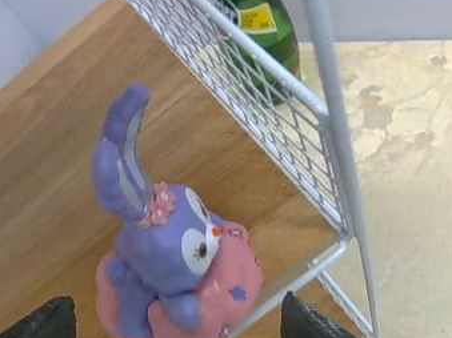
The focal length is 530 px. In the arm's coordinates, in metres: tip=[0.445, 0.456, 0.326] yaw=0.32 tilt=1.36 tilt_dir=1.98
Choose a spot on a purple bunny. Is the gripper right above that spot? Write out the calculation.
Purple bunny: pixel (167, 244)
Going straight down, the gripper lands at: (174, 307)
Error right in the picture ≈ 0.001 m
Error up in the picture ≈ 0.016 m
Picture right, in the arm's axes = (cos(yaw), sin(yaw)) = (cos(0.32), sin(0.32)) = (0.949, 0.315)
Picture up, in the arm's axes = (-sin(yaw), cos(yaw)) = (-0.315, 0.949)
Move = error right * picture right + error up * picture up = 0.001 * (0.949, 0.315) + 0.016 * (-0.315, 0.949) = (-0.004, 0.015) m
Target = tip + move = (0.445, 0.456) + (-0.004, 0.015) = (0.441, 0.471) m
Length of the move = sqrt((-0.004)^2 + 0.015^2) = 0.016 m
Lined up (within 0.02 m)? 0.016 < 0.02, so yes
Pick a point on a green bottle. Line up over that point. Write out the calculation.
Green bottle: pixel (247, 0)
Going straight down, the gripper lands at: (174, 307)
Error right in the picture ≈ -0.004 m
Error up in the picture ≈ 0.312 m
Picture right, in the arm's axes = (cos(yaw), sin(yaw)) = (cos(0.32), sin(0.32)) = (0.949, 0.315)
Picture up, in the arm's axes = (-sin(yaw), cos(yaw)) = (-0.315, 0.949)
Move = error right * picture right + error up * picture up = -0.004 * (0.949, 0.315) + 0.312 * (-0.315, 0.949) = (-0.102, 0.295) m
Target = tip + move = (0.445, 0.456) + (-0.102, 0.295) = (0.343, 0.751) m
Length of the move = sqrt((-0.102)^2 + 0.295^2) = 0.312 m
Lined up already (within 0.02 m)? 0.312 >= 0.02, so no
